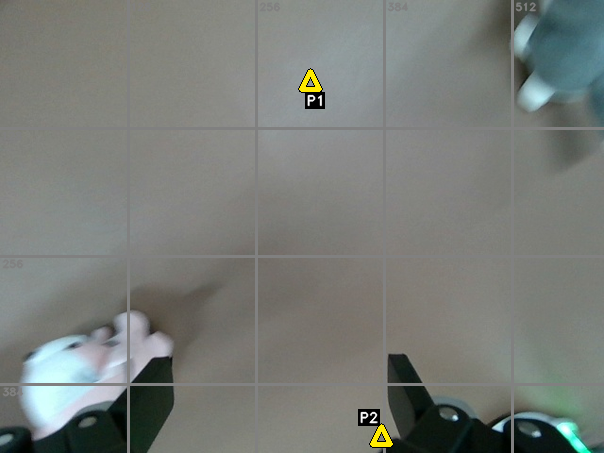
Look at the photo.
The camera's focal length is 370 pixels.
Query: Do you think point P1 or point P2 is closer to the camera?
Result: point P1
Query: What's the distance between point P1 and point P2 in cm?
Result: 59.1
